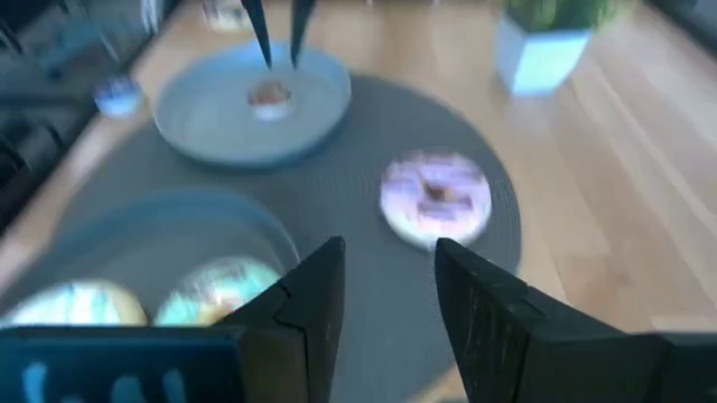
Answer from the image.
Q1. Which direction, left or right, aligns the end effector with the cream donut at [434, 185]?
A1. Right

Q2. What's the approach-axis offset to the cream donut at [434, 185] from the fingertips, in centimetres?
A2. 16 cm

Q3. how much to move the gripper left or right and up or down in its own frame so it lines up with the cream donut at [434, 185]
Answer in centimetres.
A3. Right: 5 cm, down: 3 cm

